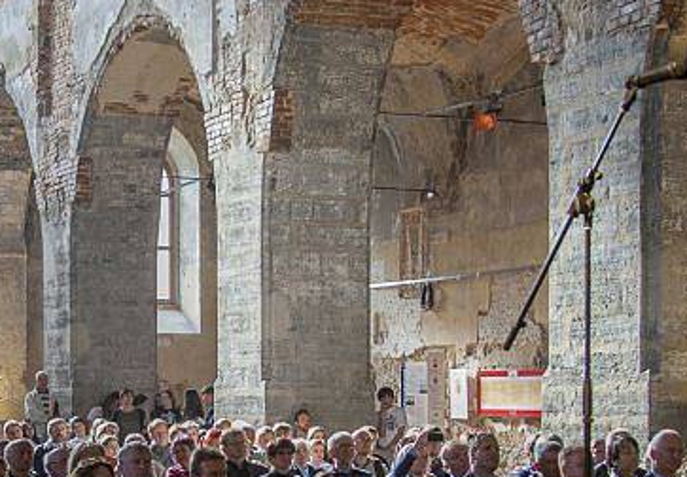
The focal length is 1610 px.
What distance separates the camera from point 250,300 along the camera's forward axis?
15.0 metres

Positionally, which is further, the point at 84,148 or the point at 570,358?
the point at 84,148

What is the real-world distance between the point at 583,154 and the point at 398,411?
492 cm

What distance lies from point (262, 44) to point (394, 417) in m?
3.65

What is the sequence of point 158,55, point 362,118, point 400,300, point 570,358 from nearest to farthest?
point 570,358 < point 362,118 < point 158,55 < point 400,300

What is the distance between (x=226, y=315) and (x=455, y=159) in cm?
669

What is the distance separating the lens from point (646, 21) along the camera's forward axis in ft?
33.0

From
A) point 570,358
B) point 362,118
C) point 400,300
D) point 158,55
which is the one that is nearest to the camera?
point 570,358

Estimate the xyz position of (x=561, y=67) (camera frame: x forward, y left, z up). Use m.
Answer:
(10.93, -1.46, 1.15)

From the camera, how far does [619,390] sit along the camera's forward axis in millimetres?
10194

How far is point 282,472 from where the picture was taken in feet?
33.1

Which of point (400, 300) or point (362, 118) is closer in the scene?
point (362, 118)

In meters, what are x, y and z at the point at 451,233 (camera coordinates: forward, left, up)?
(21.30, -1.42, 0.06)

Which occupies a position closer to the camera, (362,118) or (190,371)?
(362,118)

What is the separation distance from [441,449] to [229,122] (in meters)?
5.96

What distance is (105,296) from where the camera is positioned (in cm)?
1913

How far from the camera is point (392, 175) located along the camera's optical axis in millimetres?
22437

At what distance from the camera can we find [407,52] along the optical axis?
2093 cm

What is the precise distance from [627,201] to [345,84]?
515 centimetres

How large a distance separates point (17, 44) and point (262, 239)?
7.54 m

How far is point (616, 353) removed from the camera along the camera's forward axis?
10286mm

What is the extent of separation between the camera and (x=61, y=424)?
13573mm

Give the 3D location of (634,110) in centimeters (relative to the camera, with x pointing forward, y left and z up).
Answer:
(1027, -184, 80)
